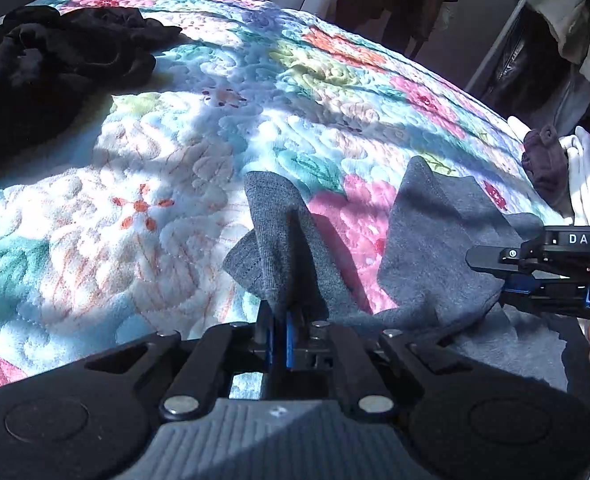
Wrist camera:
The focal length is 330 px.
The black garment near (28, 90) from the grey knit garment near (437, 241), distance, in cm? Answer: about 32.6 cm
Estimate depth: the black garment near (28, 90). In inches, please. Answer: about 6.1 in
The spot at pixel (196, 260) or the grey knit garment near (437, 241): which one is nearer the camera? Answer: the spot at pixel (196, 260)
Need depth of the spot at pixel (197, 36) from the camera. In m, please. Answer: about 0.359 m
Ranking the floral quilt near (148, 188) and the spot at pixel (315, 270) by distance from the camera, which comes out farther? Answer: the floral quilt near (148, 188)
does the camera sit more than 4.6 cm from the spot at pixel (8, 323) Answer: yes
